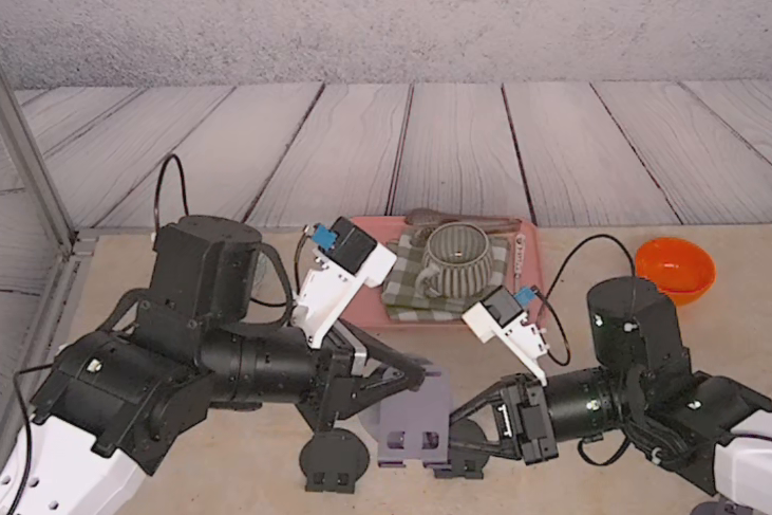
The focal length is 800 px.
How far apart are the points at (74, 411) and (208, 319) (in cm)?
9.8
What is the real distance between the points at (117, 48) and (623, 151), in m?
0.717
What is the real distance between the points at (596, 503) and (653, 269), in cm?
37.0
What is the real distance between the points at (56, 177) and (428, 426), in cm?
81.4
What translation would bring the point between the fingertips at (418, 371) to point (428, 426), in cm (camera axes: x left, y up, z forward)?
-0.8, -4.5, 0.3
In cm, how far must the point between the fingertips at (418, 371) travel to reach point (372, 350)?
6.0
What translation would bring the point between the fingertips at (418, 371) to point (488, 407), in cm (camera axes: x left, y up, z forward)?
-6.0, -3.4, 3.7
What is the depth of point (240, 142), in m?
1.158
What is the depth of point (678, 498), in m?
0.946
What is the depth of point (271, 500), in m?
0.952
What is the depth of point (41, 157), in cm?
116.1
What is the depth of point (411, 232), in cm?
121.3
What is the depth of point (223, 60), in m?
1.053
